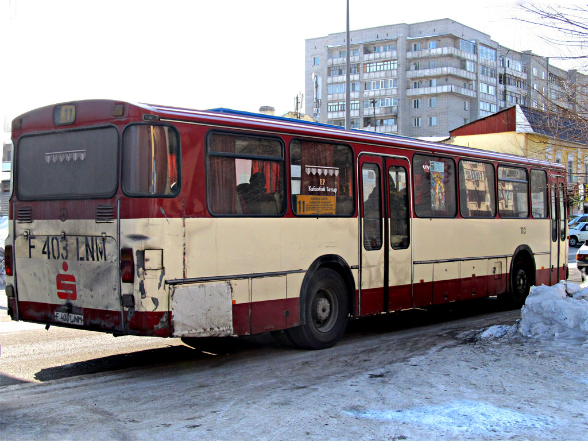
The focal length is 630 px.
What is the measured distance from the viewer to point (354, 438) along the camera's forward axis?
16.1ft

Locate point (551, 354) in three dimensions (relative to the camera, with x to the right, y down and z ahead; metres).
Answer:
(3.19, 1.66, 7.75)

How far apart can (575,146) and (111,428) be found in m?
9.72

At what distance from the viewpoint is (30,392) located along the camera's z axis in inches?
244

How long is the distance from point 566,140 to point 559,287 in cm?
319

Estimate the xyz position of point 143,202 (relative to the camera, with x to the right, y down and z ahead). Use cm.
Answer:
(-161, -19, 667)

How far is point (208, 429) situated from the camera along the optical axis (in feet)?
16.7

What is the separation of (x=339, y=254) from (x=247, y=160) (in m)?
2.05

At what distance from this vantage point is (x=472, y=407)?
5.73 metres

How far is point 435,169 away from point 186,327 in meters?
5.86

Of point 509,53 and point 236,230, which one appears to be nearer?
point 236,230

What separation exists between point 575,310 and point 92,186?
642 cm

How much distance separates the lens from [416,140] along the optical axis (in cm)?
1077

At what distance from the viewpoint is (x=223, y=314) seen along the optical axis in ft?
23.5

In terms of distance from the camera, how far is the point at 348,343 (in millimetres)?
9086

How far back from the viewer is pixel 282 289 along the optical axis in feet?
26.1

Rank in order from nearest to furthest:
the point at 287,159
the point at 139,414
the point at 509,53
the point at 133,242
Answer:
the point at 139,414 < the point at 133,242 < the point at 287,159 < the point at 509,53

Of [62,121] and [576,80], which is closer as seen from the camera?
[62,121]

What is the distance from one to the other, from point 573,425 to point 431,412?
1178mm

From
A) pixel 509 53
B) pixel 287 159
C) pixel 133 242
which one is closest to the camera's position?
pixel 133 242

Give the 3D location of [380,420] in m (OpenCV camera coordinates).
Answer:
(0.74, 1.71, 5.35)

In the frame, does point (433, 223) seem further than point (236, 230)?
Yes

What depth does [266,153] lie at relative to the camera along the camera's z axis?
25.9ft
